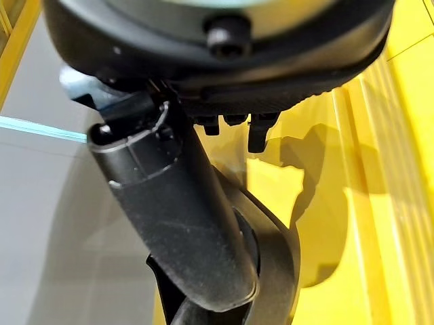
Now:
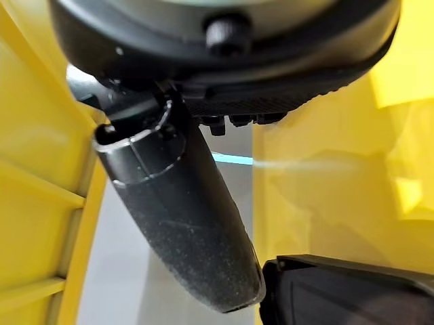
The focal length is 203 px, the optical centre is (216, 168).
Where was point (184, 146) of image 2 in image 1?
on the gripper
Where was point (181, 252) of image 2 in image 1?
on the gripper
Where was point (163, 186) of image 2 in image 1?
on the gripper
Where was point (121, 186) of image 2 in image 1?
on the gripper
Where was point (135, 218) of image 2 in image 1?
on the gripper
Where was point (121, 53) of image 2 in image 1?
on the gripper
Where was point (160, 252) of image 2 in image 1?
on the gripper
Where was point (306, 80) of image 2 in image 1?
on the gripper
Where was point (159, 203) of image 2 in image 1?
on the gripper
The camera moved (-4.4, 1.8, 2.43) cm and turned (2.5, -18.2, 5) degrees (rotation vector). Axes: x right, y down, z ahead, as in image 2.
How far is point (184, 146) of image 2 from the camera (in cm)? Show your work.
Match in image 1: it moves with the camera, so can't triangulate
Estimated depth ≈ 5.7 cm
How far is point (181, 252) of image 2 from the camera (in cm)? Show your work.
Match in image 1: it moves with the camera, so can't triangulate
Estimated depth ≈ 6.8 cm
